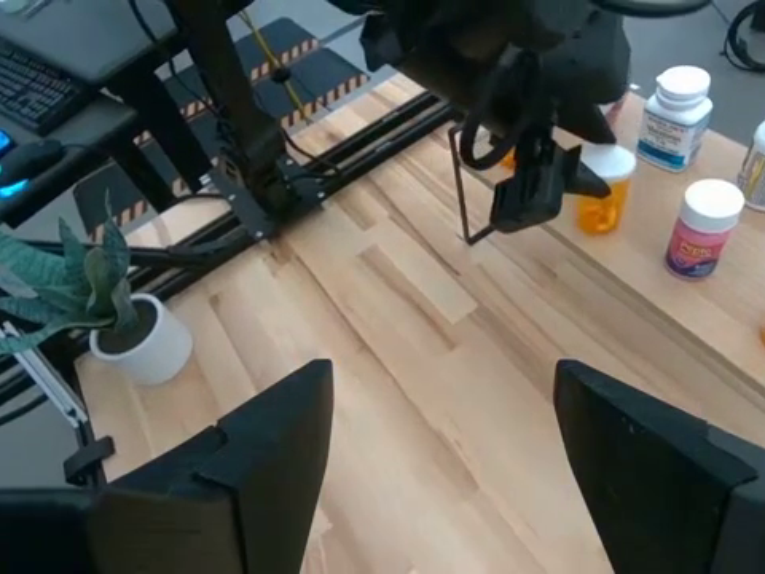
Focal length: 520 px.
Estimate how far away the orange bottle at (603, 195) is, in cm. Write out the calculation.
Actual size ≈ 7.6 cm
Opposite edges: (599, 233), (609, 146)
Size in the image = √((609 − 599)² + (233 − 146)²) = 88 px
Distance from the camera = focal length × actual size / size in the image = 520 × 7.6 / 88 = 44.9 cm
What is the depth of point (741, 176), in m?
0.44
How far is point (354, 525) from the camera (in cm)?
50.7
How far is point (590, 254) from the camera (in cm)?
45.5
